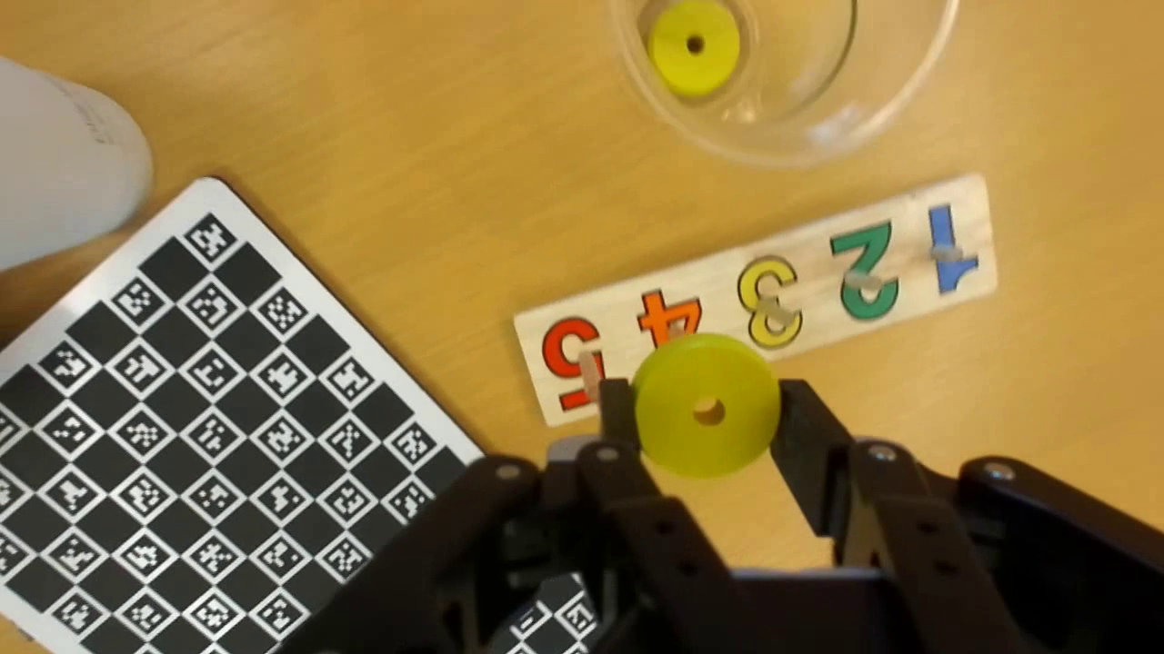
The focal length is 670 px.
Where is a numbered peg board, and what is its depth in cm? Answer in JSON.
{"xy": [786, 271], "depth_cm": 29.4}
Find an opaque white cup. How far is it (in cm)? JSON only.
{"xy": [75, 148], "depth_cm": 21.1}
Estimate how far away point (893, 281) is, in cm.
29.9
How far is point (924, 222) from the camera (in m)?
0.294
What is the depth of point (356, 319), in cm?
28.8
